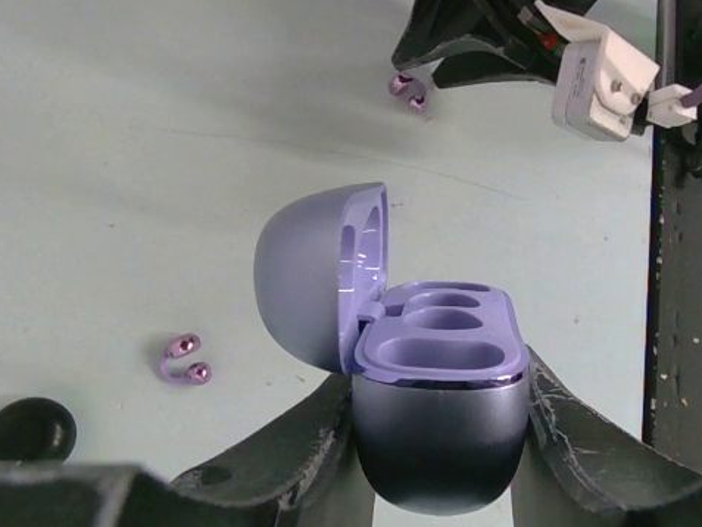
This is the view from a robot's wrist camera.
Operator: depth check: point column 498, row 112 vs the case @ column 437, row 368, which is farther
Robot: Point column 498, row 112
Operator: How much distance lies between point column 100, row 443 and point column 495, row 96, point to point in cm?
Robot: Approximately 33.5 centimeters
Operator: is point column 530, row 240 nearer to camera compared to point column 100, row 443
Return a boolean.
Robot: False
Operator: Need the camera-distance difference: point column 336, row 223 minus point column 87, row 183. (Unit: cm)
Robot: Approximately -31.0 centimeters
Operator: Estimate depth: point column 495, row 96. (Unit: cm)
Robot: Approximately 45.5 centimeters
